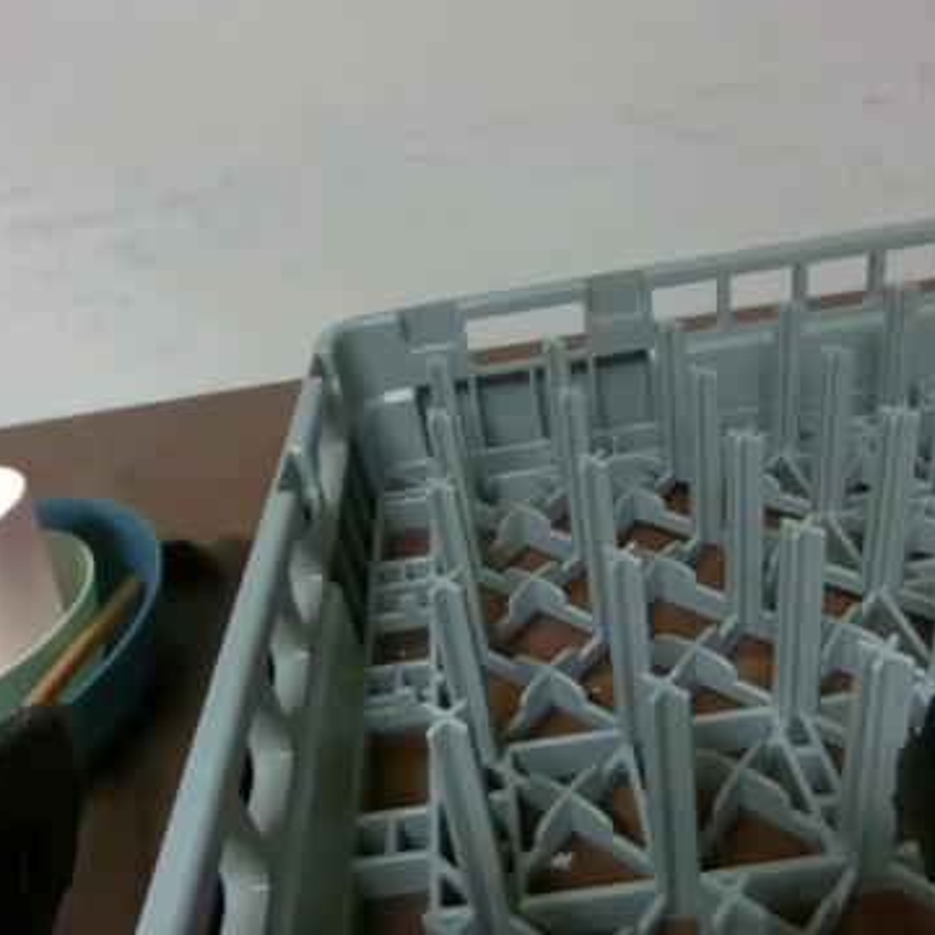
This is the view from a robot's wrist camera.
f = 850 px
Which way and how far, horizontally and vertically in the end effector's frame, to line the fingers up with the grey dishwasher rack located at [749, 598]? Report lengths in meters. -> right 0.10 meters, down 0.11 meters
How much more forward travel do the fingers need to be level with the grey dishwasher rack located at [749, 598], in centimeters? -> 20 centimeters
